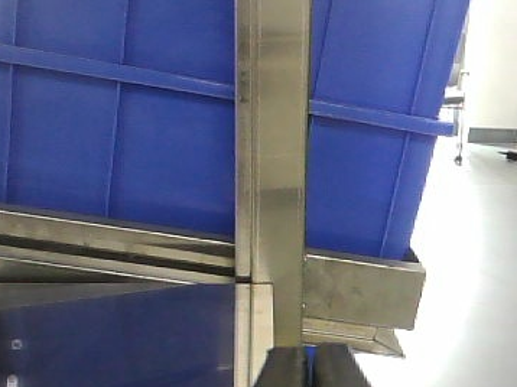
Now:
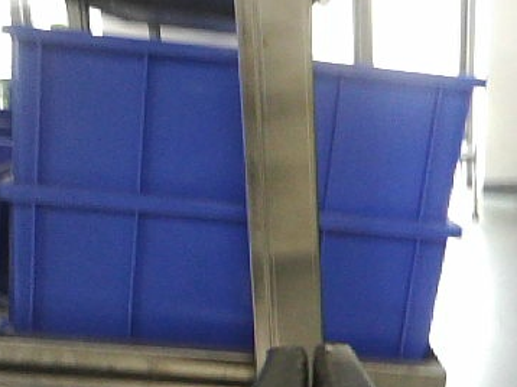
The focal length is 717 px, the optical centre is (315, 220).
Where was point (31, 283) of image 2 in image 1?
[5, 152]
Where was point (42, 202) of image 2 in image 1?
[20, 64]
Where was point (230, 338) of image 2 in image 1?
[209, 223]
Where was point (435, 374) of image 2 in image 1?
[414, 271]
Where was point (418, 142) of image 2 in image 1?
[417, 31]
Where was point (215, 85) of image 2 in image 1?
out of view
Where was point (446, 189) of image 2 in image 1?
[441, 84]
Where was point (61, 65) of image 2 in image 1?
out of view
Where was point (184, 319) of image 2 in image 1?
[164, 201]
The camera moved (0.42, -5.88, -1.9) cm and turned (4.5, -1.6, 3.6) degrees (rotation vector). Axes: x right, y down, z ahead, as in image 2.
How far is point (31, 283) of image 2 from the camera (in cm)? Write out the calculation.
Same point in image 1: (5, 152)
Lens distortion: small
Corrected for the turn = (5, 152) rotated by (-4.5, 1.6, -3.6) degrees = (28, 228)
Parallax in y = 228 − 283 = -55 px
Pixels from centre = 228 − 220 = 8 px
Depth = (focal length × move down − pixels from centre × move ahead) / parallax = (717 × (-5.88) − 8 × (-1.9)) / (-55) = (-4215.96 − (-15.2)) / (-55) = -4200.76 / (-55) = 76.4 cm
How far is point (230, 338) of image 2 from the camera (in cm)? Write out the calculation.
Same point in image 1: (209, 223)
Lens distortion: small
Corrected for the turn = (209, 223) rotated by (-4.5, 1.6, -3.6) degrees = (231, 285)
Parallax in y = 285 − 338 = -53 px
Pixels from centre = 285 − 220 = 65 px
Depth = (focal length × move down − pixels from centre × move ahead) / parallax = (717 × (-5.88) − 65 × (-1.9)) / (-53) = (-4215.96 − (-123.5)) / (-53) = -4092.46 / (-53) = 77.2 cm
